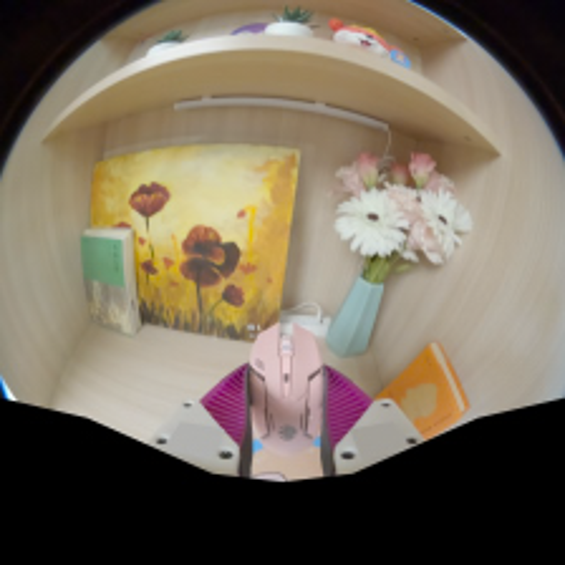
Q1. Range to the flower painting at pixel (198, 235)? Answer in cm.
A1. 38.5 centimetres from the camera.

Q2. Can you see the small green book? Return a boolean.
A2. true

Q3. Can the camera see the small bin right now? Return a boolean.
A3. false

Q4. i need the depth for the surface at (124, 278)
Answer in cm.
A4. Around 37.4 centimetres.

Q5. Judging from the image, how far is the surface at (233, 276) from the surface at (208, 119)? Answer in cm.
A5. I'd say 32.5 centimetres.

